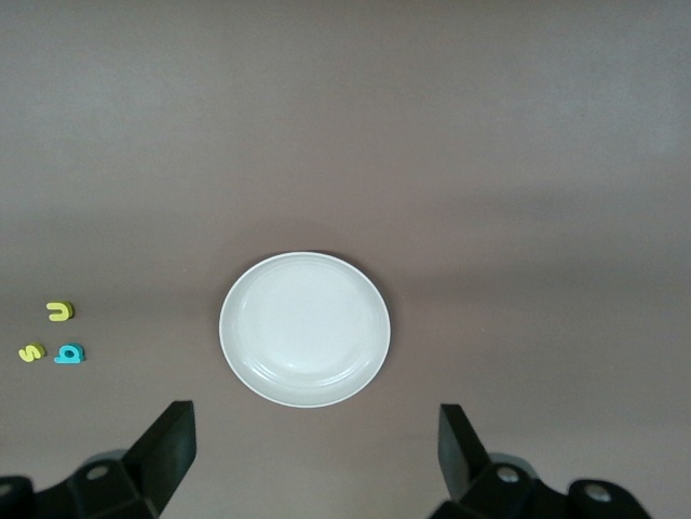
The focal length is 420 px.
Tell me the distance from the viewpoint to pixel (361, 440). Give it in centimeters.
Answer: 55.5
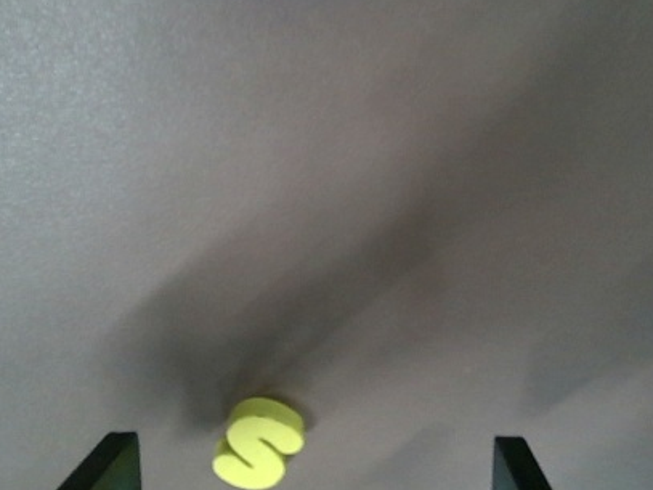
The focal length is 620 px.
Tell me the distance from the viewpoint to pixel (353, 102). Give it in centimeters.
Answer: 14.4
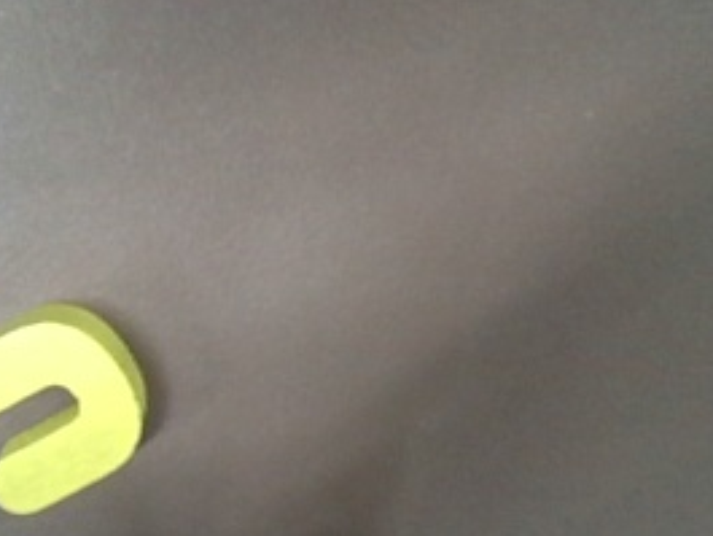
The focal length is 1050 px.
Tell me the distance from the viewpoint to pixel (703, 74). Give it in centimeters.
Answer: 13.8
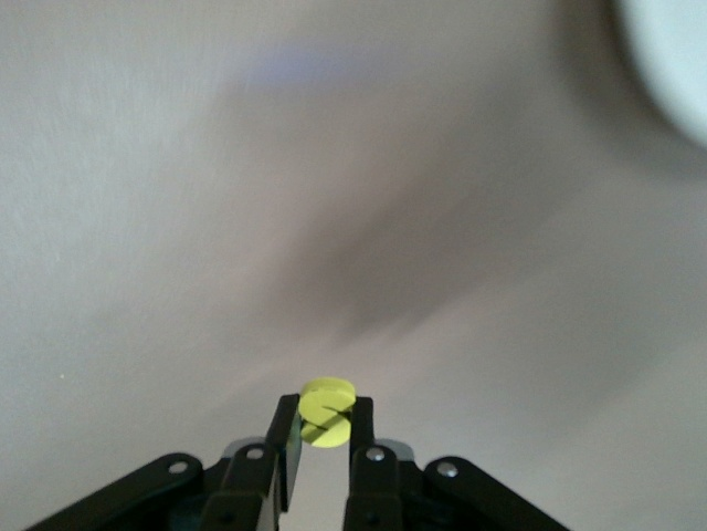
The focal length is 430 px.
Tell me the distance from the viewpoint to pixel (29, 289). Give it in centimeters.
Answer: 18.8
